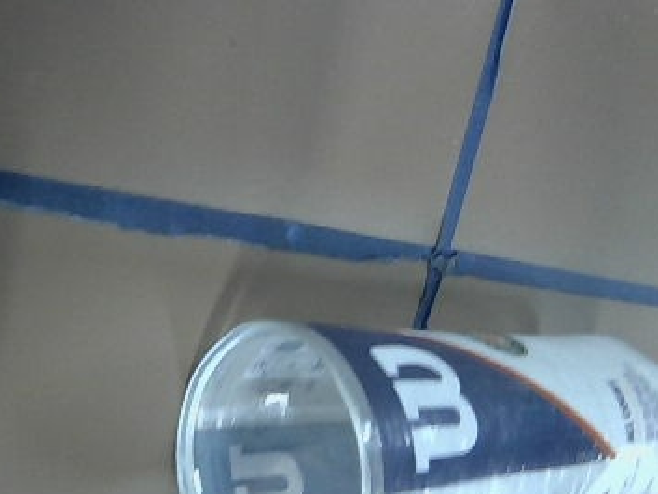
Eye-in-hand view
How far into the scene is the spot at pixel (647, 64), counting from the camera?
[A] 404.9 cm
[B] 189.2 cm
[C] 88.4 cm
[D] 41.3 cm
[D] 41.3 cm
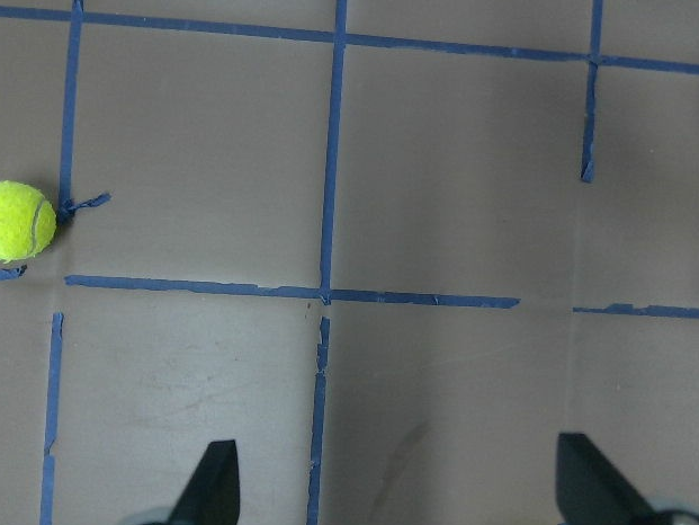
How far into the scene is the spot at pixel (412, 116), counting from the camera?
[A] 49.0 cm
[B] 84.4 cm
[A] 49.0 cm
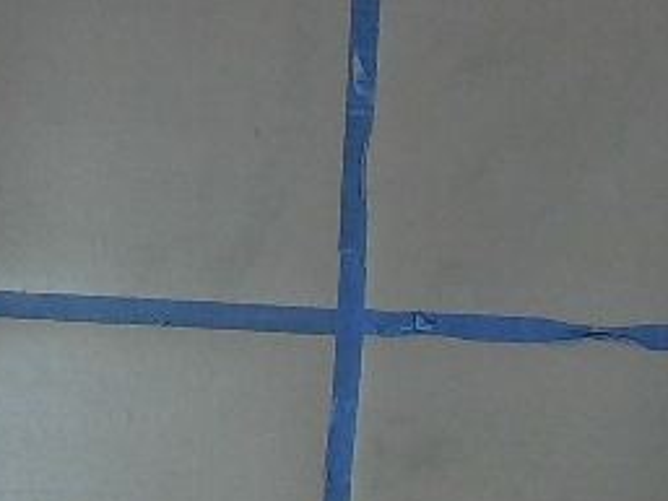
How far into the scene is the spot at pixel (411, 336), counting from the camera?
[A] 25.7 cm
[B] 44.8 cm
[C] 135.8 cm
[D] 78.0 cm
[B] 44.8 cm
